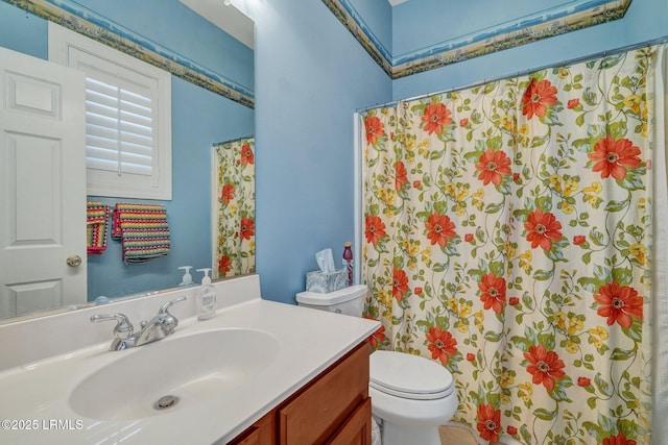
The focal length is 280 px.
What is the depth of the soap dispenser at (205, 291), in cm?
91.8
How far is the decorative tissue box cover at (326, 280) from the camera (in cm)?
135.3
